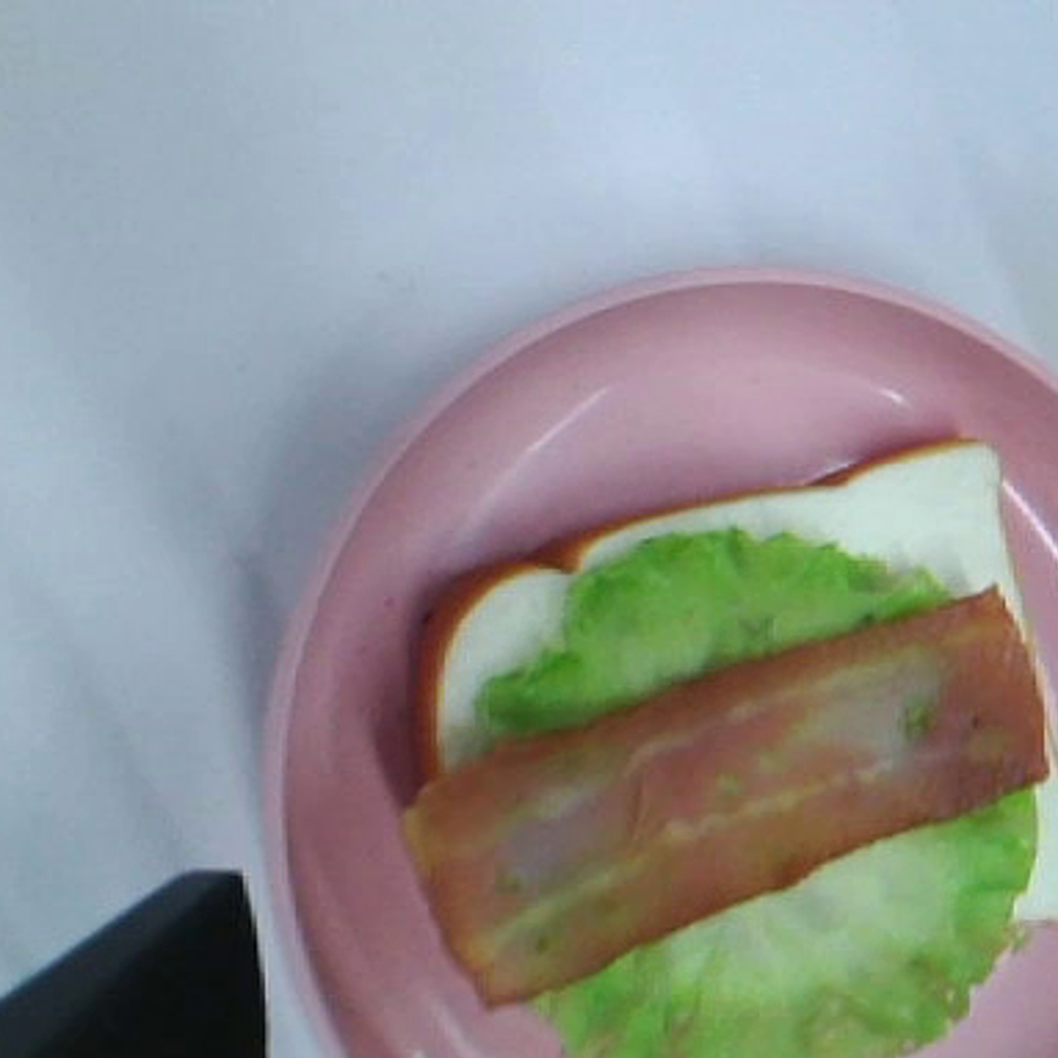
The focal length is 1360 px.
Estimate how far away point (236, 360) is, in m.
0.262
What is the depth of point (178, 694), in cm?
25.5
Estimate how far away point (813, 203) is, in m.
0.311
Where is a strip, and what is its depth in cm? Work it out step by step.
Location: (589, 841)
Opposite edges: (432, 905), (1032, 665)
Apparent size = √((1032 - 432)² + (905 - 665)²) = 646 px
True size ≈ 12.6 cm
Depth = focal length × true size / apparent size = 1360 × 12.6 / 646 = 26.5 cm
